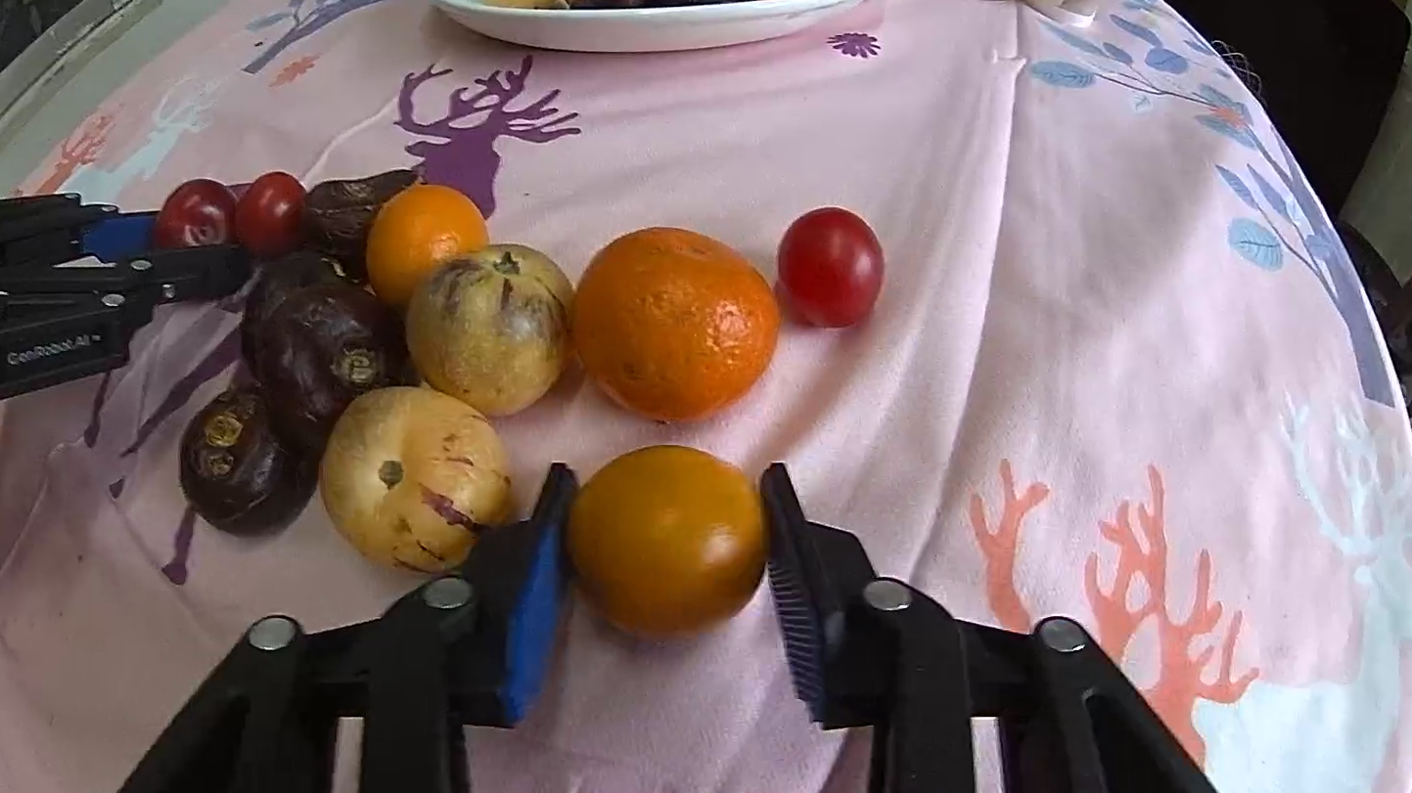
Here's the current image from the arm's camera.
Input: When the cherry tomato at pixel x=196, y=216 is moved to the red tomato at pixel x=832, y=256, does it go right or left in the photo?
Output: right
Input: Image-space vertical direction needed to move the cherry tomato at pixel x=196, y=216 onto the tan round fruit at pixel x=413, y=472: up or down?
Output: down
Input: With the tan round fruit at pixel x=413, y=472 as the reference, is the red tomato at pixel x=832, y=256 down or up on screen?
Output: up
